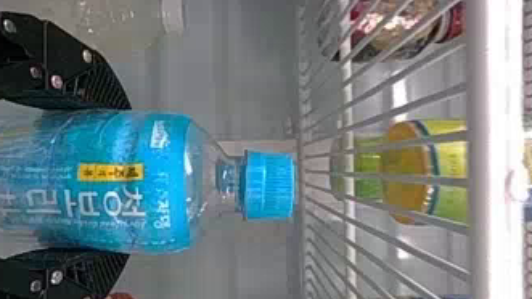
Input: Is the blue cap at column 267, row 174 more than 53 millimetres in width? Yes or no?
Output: no
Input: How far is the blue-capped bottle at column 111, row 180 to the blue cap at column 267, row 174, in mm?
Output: Somewhere around 66 millimetres.
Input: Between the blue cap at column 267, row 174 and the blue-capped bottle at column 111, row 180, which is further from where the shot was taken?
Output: The farther one is the blue cap.
